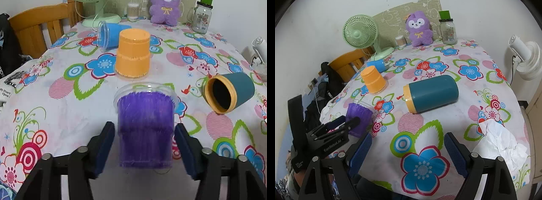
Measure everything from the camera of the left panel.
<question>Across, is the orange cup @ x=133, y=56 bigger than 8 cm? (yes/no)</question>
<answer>no</answer>
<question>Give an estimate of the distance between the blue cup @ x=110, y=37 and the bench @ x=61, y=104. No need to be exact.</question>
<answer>approx. 18 cm</answer>
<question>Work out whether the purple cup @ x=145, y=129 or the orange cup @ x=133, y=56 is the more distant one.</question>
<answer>the orange cup</answer>
